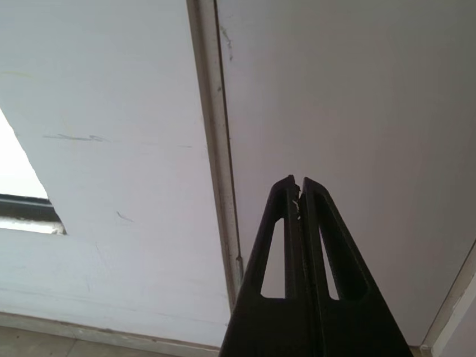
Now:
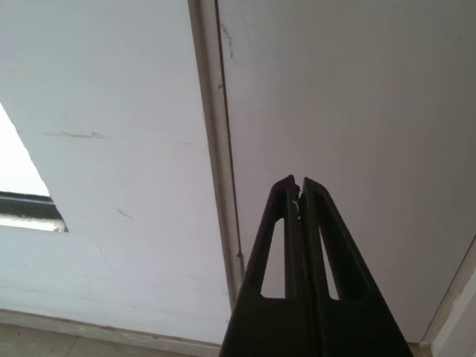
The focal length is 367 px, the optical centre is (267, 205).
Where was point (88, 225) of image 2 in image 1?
[86, 228]
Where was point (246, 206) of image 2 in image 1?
[245, 209]
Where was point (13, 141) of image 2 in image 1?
[12, 144]
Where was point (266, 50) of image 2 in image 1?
[265, 53]
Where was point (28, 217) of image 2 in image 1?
[26, 220]
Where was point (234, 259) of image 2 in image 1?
[234, 262]
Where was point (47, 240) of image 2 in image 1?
[45, 242]
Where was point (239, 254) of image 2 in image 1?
[239, 257]
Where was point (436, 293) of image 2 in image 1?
[436, 296]
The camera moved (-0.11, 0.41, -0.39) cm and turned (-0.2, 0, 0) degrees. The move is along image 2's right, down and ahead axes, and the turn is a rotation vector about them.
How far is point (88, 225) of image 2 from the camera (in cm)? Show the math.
In image 1: (86, 228)
Lens distortion: small
Without the rotation = (86, 228) rotated by (0.2, 0, 0) degrees = (86, 227)
Disparity in x = 86 - 88 = -2 px, too small to triangulate
Estimated depth ≈ 87.8 cm
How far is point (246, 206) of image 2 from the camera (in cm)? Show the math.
In image 1: (245, 209)
Lens distortion: small
Without the rotation = (245, 209) rotated by (0.2, 0, 0) degrees = (245, 208)
Disparity in y = 208 - 206 = 2 px, too small to triangulate
Estimated depth ≈ 79.2 cm
